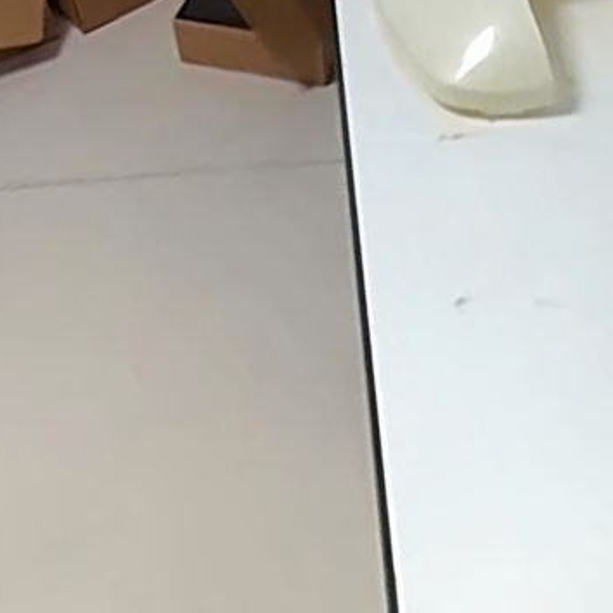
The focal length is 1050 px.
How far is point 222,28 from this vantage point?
1.561 meters

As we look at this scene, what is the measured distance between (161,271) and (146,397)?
23.0cm

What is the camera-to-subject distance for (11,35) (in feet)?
5.463

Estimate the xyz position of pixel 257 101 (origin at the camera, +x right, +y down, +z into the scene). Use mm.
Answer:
(-74, -306, 1554)

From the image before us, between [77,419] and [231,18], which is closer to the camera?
[231,18]

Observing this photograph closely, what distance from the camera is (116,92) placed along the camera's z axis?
5.393 ft

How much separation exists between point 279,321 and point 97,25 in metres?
0.580

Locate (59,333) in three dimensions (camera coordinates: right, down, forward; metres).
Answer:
(-0.396, 0.043, 1.684)

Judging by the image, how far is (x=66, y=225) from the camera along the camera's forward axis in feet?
5.206

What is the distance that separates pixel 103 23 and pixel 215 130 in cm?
32.3

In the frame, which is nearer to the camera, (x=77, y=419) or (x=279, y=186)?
(x=279, y=186)

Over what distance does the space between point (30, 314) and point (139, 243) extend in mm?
217

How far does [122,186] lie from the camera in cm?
154.1

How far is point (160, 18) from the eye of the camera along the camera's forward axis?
5.589 feet

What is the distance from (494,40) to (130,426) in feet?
4.360

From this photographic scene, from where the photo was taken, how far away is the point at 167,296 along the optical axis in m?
1.672

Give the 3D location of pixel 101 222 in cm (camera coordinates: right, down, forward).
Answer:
(-31.1, -12.8, 158.4)

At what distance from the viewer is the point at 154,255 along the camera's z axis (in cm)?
163.1

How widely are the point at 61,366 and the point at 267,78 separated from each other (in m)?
0.575

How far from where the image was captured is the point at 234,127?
5.131 ft
